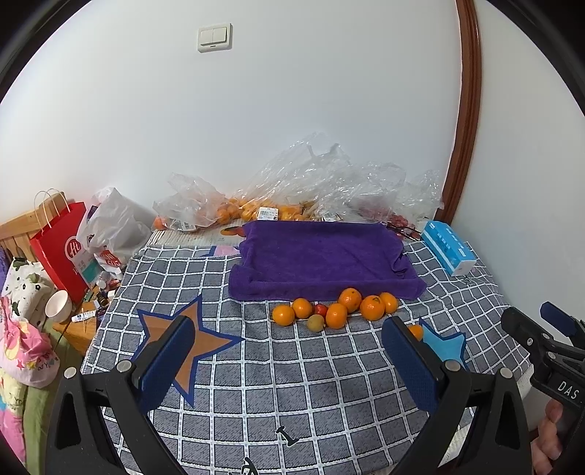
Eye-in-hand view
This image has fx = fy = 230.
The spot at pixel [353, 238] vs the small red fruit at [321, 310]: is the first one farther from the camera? yes
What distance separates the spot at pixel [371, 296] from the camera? I'd estimate 14.0 in.
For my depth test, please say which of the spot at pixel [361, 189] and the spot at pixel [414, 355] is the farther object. It's the spot at pixel [361, 189].
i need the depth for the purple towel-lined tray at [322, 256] That's 19.0 in.
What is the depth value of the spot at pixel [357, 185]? 20.3 in, roughly.
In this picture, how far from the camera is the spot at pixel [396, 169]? 17.2 in from the camera.
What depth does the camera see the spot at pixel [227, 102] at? 18.6 in, roughly.
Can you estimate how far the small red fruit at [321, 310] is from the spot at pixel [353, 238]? It's about 10.0 in.
